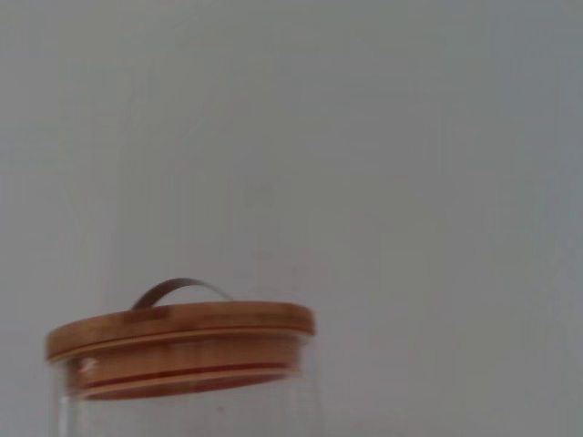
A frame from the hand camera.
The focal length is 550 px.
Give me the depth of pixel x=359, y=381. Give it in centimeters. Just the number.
35.0
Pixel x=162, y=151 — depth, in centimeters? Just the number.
38.2
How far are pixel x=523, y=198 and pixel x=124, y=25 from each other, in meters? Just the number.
0.294
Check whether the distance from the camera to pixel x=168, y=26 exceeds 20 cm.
Yes
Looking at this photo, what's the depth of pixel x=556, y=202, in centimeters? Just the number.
34.0
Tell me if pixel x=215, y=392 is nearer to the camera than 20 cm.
No
